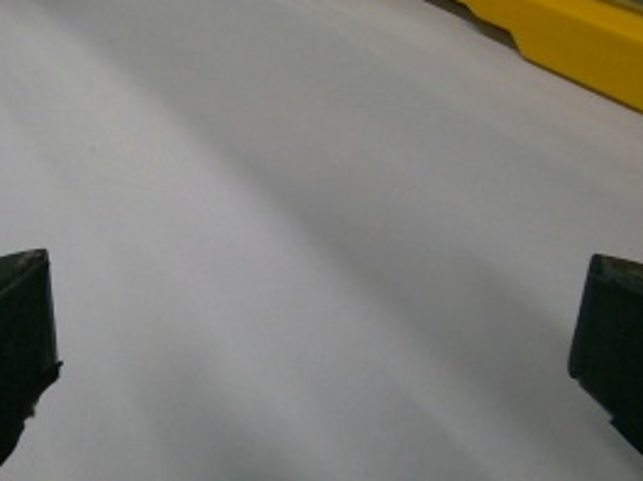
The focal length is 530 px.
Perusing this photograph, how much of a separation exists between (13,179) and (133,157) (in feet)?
0.147

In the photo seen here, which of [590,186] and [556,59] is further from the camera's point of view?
[556,59]

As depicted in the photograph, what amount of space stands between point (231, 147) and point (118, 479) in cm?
11.4

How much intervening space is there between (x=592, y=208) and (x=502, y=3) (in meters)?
0.092

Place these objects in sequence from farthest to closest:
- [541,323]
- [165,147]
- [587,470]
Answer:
[165,147]
[541,323]
[587,470]

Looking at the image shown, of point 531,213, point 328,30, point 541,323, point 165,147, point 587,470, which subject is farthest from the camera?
point 328,30

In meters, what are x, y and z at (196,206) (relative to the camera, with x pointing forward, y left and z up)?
(0.172, 0.041, 0.011)

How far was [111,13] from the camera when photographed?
9.96 inches

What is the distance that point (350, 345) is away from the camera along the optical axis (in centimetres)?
14.2

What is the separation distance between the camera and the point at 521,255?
15.9cm

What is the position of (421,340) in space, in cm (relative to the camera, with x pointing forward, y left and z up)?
(14.3, -2.5, -2.6)

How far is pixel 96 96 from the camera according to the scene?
8.32 inches

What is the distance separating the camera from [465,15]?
0.239 meters

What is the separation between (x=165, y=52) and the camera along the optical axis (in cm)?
22.9

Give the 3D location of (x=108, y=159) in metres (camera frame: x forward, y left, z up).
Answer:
(0.187, 0.078, 0.030)

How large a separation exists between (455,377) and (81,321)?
10.2cm

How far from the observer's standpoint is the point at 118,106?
20.6 centimetres

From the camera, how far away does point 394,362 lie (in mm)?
139

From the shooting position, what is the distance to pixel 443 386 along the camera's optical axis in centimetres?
13.5

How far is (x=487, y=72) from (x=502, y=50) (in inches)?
0.66

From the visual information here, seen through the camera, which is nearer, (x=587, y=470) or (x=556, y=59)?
(x=587, y=470)

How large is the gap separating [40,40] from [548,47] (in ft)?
0.733
